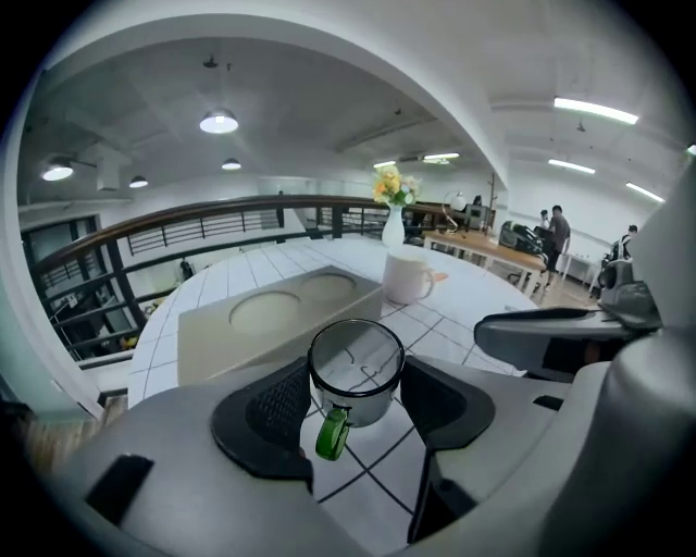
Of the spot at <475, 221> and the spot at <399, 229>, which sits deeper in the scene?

The spot at <475, 221>.

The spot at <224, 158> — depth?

Approx. 3.08 m.

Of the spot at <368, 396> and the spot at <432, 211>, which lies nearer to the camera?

The spot at <368, 396>.

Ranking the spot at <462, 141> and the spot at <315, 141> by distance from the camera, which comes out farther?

The spot at <315, 141>.

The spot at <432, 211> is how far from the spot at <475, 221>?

Approx. 1.74 m.

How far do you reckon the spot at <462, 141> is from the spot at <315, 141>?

Approx. 4.18 m.

